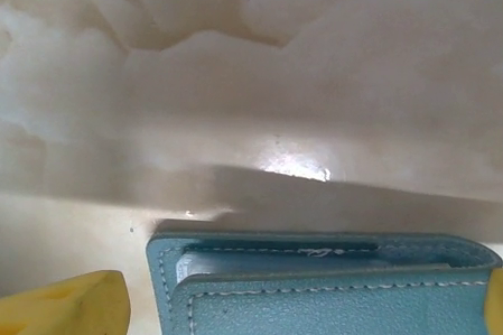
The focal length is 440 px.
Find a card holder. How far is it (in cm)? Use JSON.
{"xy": [290, 310], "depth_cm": 9.5}
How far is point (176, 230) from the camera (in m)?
0.113
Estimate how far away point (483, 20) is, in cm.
8.6
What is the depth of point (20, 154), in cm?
10.9
